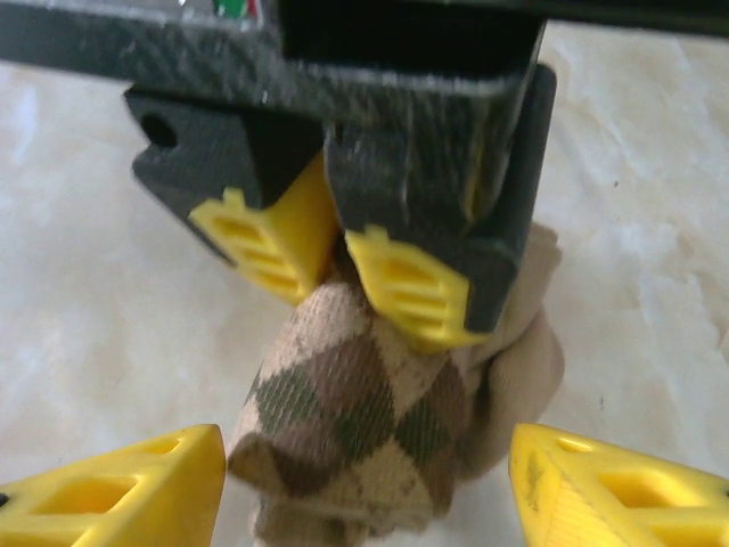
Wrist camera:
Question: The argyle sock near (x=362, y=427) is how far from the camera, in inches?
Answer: In this image, the depth of the argyle sock near (x=362, y=427) is roughly 4 inches.

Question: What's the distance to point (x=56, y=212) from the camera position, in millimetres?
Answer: Point (x=56, y=212) sits 137 millimetres from the camera.

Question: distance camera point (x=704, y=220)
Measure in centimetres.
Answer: The distance between the lens and point (x=704, y=220) is 18 centimetres.

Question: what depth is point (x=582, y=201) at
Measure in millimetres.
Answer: The range from the camera to point (x=582, y=201) is 175 millimetres.

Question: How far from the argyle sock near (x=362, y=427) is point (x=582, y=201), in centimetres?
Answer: The estimated distance from the argyle sock near (x=362, y=427) to point (x=582, y=201) is 14 centimetres.

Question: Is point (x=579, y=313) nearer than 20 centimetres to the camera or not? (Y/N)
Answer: Y

